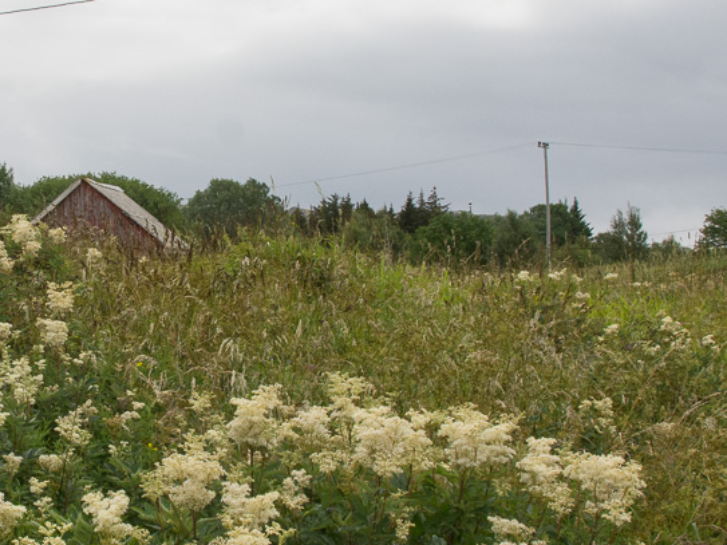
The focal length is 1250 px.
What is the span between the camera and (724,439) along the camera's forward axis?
721 cm

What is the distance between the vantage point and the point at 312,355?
24.3 ft

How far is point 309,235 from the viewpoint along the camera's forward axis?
481 inches

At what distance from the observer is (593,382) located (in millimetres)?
7742

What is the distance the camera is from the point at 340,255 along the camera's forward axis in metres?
11.2

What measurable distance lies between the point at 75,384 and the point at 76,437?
3.83 feet

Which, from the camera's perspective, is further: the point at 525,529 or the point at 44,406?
the point at 44,406

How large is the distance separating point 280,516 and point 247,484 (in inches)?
18.2

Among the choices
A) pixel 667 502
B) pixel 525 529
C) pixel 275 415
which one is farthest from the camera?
pixel 667 502

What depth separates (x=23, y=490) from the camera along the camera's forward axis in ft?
14.6

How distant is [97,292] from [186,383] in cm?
223

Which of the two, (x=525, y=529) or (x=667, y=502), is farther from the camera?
(x=667, y=502)

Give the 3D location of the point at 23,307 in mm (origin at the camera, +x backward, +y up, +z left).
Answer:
(-7007, -198, 1961)

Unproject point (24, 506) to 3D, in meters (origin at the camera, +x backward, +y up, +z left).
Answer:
(-4.09, -0.80, 1.15)

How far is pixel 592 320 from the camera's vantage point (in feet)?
33.3

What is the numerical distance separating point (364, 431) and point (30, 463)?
1.45 m

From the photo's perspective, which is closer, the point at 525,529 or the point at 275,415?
the point at 525,529

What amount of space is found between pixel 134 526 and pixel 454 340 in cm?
456

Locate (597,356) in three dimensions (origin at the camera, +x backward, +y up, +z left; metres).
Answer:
(-8.45, -0.56, -1.44)

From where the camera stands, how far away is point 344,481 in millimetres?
4268

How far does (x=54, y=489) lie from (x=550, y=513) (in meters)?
1.80

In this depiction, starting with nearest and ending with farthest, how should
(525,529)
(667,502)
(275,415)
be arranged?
(525,529) → (275,415) → (667,502)

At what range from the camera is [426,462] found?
14.0ft
